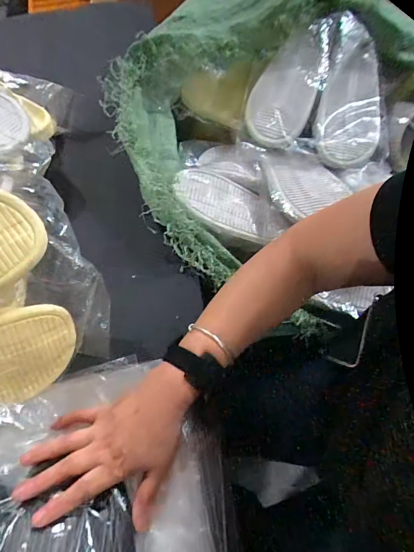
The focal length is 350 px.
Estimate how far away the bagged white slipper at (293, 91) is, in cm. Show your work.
Opposite edges: (321, 19), (274, 148)
Actual size across the line of sight ~ 23.7 cm
Size in the image = sqrt((321 - 274)**2 + (148 - 19)**2) = 137 px
Distance from the camera = focal length * actual size / size in the image = 350 * 23.7 / 137 = 60.5 cm
